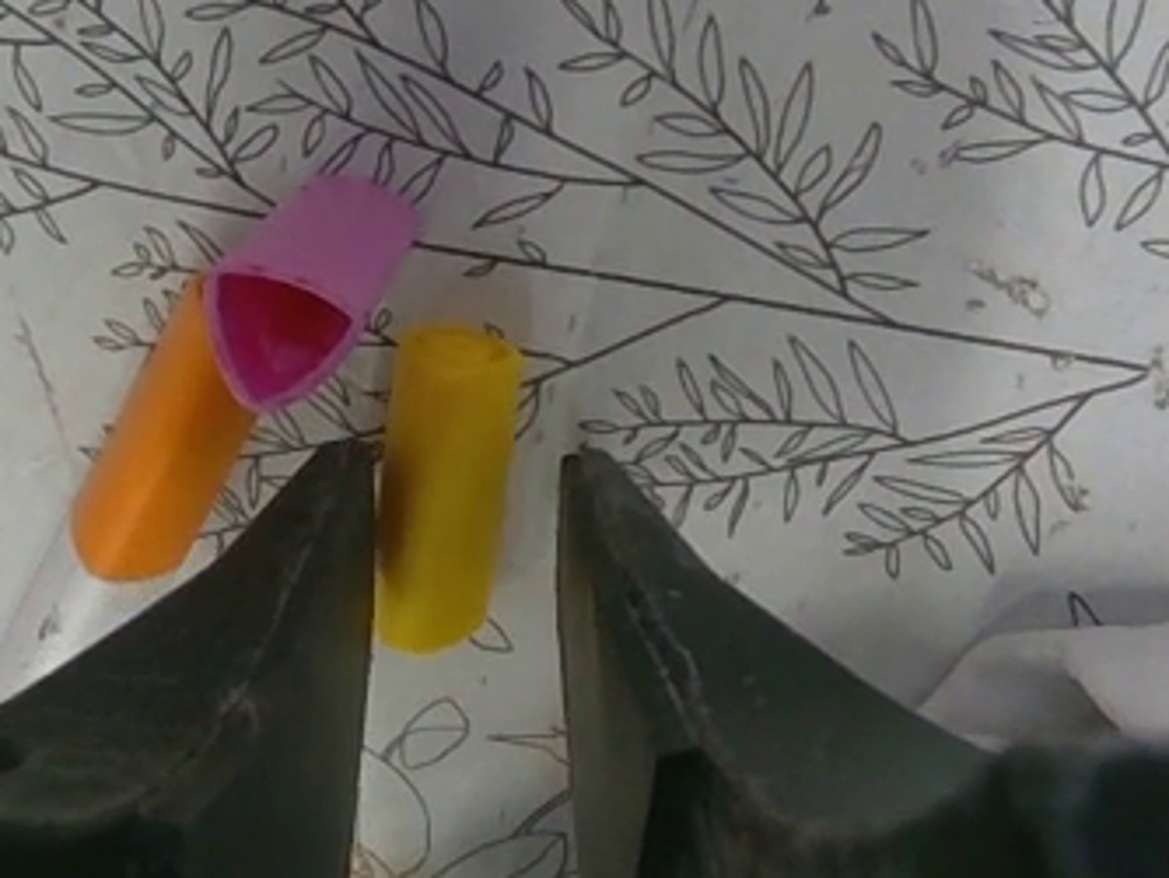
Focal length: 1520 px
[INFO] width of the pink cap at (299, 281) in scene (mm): 12
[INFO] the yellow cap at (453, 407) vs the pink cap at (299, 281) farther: yellow cap
